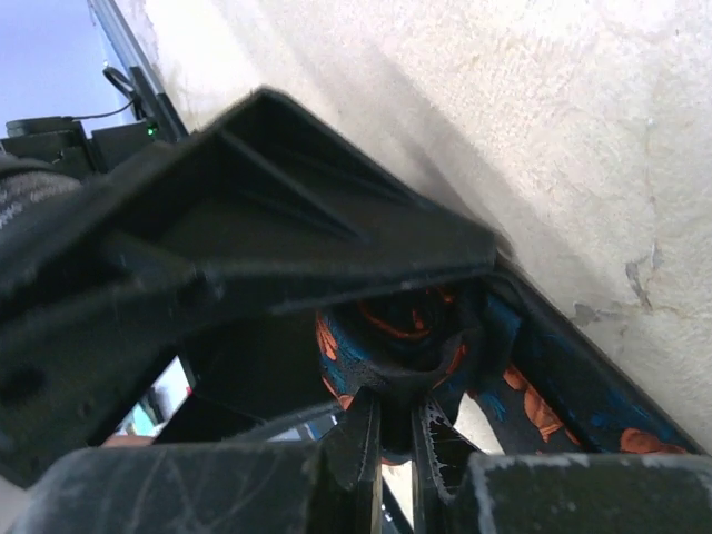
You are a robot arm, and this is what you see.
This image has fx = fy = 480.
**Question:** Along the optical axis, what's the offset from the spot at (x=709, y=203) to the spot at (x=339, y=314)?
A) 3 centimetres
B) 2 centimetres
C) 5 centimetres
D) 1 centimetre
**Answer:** C

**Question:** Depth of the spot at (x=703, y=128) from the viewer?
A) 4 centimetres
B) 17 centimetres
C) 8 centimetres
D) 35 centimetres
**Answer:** C

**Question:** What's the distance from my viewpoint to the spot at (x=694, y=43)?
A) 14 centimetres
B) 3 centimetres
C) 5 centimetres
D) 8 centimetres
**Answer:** D

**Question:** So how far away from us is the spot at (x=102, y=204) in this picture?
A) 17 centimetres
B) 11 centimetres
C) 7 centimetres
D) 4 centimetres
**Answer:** B

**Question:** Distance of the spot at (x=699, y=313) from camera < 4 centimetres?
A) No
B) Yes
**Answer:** A

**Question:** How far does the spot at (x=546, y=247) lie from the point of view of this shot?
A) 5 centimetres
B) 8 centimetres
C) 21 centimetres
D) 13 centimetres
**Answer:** D

